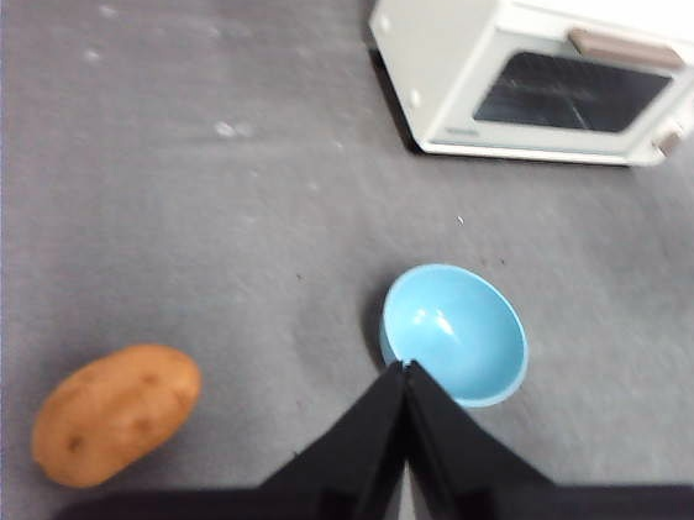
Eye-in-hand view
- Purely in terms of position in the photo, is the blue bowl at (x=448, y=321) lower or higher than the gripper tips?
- higher
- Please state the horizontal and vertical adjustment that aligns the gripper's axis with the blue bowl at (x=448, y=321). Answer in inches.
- 1.5 inches right and 5.6 inches down
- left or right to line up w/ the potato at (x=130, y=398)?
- left
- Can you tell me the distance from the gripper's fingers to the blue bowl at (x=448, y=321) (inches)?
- 14.1 inches
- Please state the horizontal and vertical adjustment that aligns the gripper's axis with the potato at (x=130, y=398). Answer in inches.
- 6.0 inches left and 4.2 inches down
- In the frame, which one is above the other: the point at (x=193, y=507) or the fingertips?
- the fingertips
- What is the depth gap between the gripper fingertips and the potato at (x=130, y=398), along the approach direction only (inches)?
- 6.4 inches
